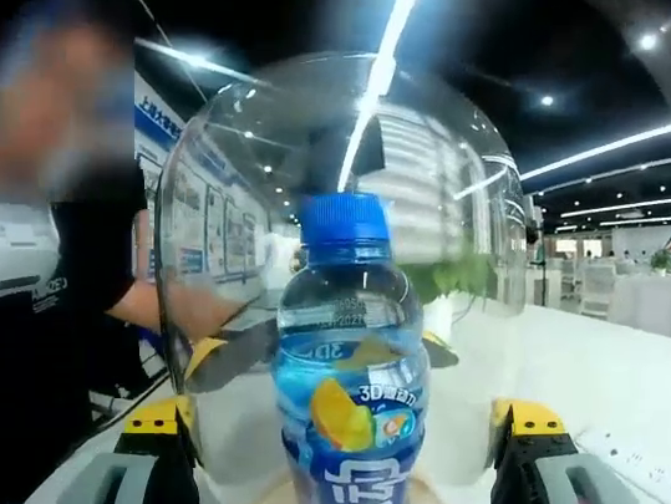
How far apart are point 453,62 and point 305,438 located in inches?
115.78

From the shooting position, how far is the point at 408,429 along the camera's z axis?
0.259 feet

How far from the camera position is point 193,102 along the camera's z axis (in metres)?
2.32

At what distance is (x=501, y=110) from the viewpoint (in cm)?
237.9

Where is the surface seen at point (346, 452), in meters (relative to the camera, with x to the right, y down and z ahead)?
(0.003, 0.072, 0.074)

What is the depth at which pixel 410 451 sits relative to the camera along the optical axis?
0.265 feet

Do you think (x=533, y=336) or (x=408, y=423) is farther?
(x=533, y=336)

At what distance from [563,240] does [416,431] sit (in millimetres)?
5608

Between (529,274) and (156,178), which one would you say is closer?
(156,178)

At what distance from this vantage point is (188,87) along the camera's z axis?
204.8 centimetres

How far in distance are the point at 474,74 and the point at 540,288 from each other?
2875mm

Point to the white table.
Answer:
[608, 367]

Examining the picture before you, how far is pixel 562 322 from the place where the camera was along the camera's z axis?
0.59 metres

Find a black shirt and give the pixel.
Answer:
(49, 308)

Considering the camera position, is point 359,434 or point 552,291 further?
point 552,291

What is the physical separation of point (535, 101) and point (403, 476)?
11.453 feet

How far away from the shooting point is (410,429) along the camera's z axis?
0.08 metres

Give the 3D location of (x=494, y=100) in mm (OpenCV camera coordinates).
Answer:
(1794, -1814, 2259)

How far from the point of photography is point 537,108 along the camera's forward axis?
2084 mm

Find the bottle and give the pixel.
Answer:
[351,382]
